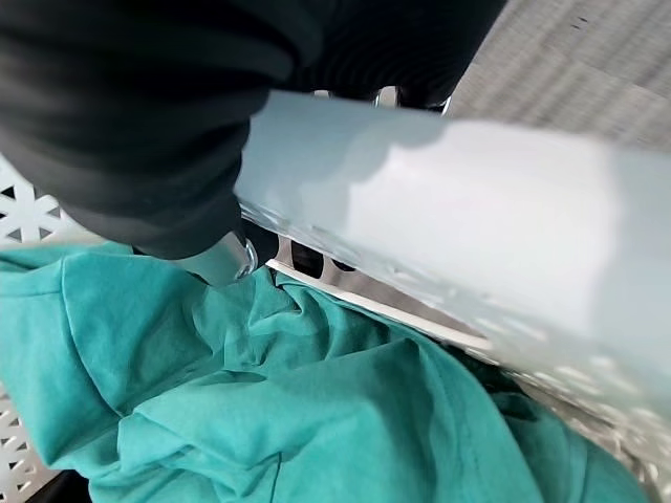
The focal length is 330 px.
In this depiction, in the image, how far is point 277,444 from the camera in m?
0.119

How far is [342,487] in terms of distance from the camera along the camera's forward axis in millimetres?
107

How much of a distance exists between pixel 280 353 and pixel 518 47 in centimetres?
82.9

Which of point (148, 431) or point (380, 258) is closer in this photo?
point (380, 258)

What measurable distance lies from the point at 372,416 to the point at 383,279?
5.8 cm

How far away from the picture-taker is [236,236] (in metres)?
0.087

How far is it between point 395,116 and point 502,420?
10.6cm

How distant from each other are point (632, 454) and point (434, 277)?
0.100 m

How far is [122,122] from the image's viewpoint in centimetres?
4.7

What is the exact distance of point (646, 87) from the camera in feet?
1.865

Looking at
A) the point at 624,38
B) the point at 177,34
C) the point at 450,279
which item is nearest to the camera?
the point at 177,34

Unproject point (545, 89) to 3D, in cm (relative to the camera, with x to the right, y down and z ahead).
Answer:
(44.1, -34.5, 64.3)

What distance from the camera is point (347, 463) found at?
4.30 inches

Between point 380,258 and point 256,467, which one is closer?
point 380,258

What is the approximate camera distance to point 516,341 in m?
0.074

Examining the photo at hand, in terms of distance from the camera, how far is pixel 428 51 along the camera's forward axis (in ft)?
0.251

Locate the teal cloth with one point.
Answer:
(262, 397)

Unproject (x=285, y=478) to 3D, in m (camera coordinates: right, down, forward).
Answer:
(-0.012, 0.074, 0.115)
